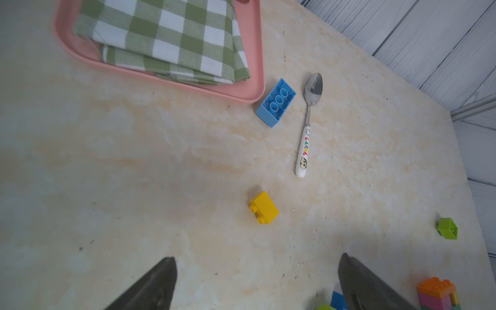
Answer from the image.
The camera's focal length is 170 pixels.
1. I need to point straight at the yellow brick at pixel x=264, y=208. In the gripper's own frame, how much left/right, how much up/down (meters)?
0.013 m to the right, then 0.049 m down
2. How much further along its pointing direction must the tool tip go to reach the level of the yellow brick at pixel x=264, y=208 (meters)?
0.100 m
